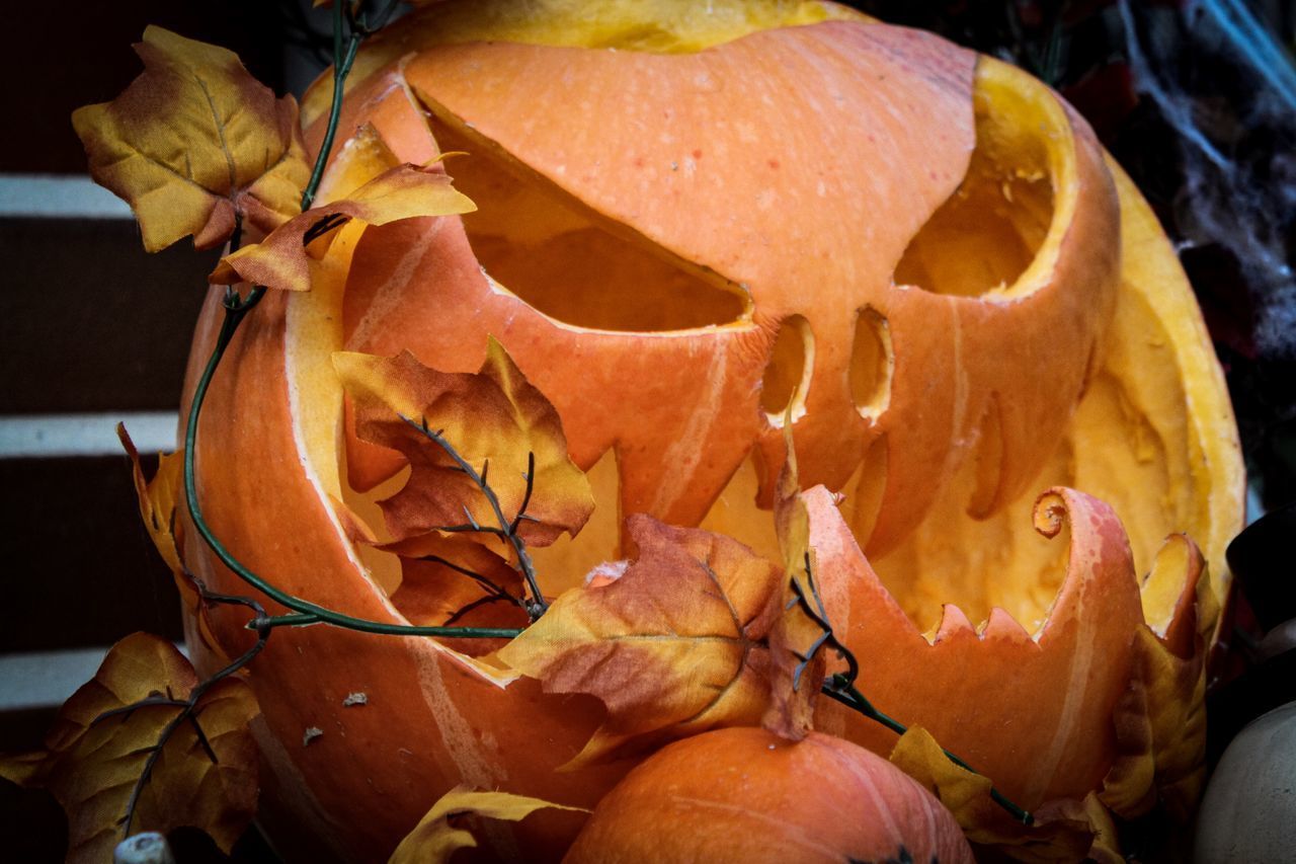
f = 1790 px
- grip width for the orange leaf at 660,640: 7.2 centimeters.
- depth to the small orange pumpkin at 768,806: 46.2 centimeters.
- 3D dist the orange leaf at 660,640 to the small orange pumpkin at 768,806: 5.8 centimeters.
